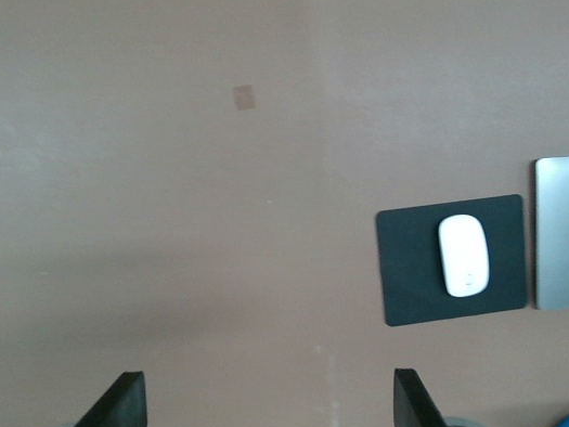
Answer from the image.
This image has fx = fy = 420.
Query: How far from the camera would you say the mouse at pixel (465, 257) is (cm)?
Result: ~56 cm
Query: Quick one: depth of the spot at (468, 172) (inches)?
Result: ~22 in
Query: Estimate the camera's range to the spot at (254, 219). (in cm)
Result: ~56 cm
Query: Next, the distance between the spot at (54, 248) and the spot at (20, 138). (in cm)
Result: ~15 cm
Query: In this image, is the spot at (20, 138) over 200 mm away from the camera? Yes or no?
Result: yes
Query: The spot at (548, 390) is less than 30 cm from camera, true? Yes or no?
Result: no
